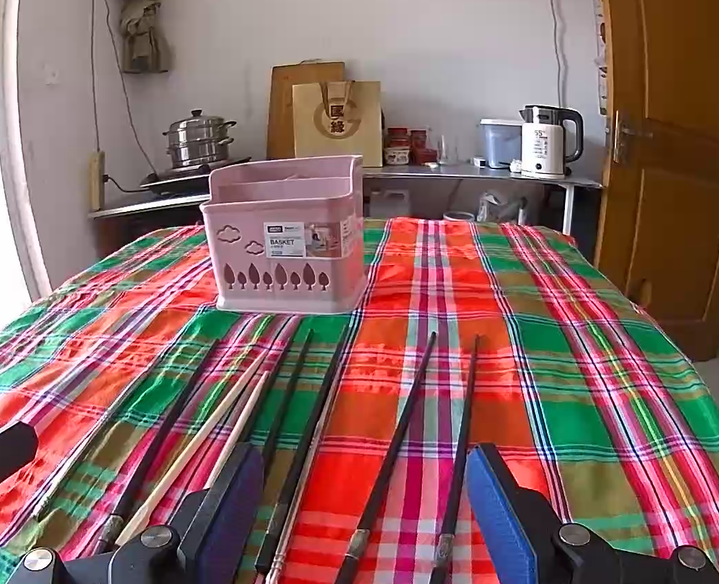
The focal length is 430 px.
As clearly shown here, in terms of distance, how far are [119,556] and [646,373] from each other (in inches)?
13.36

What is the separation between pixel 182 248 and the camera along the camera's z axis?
65.4cm

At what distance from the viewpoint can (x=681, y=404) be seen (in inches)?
9.17

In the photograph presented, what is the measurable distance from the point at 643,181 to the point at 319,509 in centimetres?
149.3

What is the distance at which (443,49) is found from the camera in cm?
150.6

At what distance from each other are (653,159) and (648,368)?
4.237ft

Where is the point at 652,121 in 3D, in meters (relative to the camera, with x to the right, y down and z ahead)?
(0.976, -0.616, 1.105)

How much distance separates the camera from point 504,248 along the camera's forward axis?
58.0cm

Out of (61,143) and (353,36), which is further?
(353,36)

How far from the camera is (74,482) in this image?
0.197 meters

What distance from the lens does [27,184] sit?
1094 millimetres

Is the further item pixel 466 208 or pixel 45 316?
pixel 466 208

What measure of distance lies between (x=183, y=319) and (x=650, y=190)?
58.36 inches

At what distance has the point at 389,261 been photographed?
52.7 cm

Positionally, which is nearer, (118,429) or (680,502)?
(680,502)

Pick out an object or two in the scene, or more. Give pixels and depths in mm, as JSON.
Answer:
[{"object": "basket", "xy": [289, 247], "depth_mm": 382}, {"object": "table", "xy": [605, 365], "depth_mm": 287}, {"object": "chopsticks", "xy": [391, 460], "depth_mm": 217}]

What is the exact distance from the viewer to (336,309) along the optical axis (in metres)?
0.394

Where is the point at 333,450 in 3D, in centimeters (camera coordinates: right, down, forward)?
(-1.5, 8.9, 22.9)
